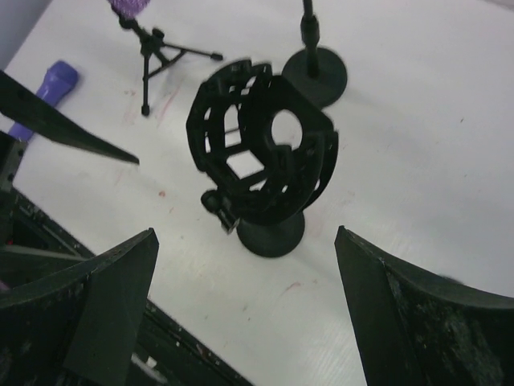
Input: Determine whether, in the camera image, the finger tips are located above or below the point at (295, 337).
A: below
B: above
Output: B: above
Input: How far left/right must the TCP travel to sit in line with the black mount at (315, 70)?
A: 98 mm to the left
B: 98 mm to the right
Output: B: 98 mm to the right
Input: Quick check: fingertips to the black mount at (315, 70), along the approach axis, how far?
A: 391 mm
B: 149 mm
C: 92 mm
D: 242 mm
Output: A: 391 mm
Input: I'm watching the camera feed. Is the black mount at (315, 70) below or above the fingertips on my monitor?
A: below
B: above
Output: B: above
